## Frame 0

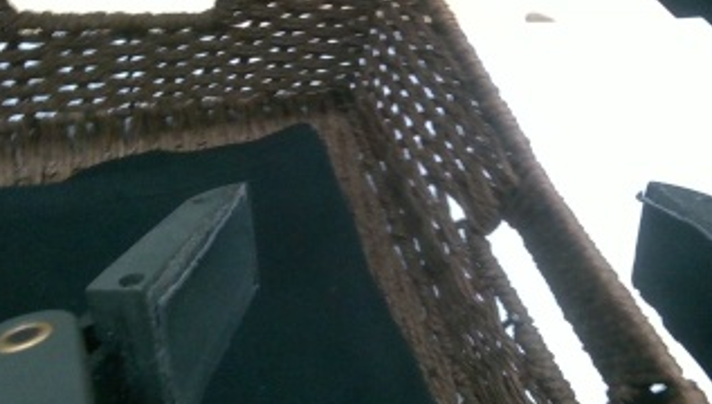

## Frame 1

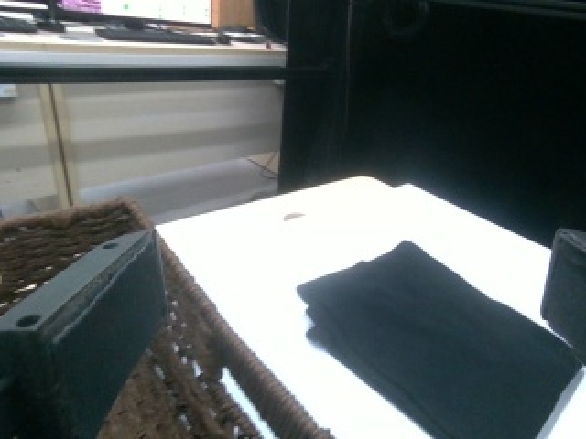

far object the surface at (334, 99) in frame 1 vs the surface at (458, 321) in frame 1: the surface at (334, 99) in frame 1
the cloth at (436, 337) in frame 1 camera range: 38 cm
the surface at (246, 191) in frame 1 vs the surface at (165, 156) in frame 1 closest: the surface at (165, 156) in frame 1
